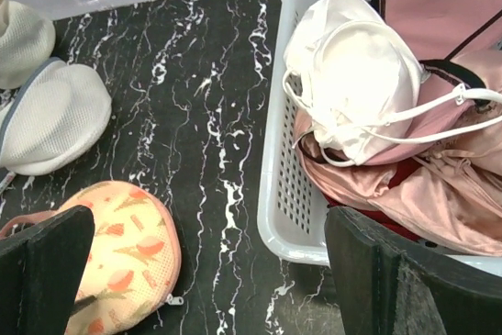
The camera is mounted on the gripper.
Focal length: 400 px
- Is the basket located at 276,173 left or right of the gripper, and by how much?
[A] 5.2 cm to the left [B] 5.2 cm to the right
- [B]
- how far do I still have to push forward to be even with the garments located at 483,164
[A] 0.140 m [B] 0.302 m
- [A]
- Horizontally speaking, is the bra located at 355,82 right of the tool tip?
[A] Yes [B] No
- [A]
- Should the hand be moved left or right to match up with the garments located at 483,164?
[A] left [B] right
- [B]
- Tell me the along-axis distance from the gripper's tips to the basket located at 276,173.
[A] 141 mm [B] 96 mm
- [A]
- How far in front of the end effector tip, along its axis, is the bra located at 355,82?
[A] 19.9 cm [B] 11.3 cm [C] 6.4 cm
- [A]
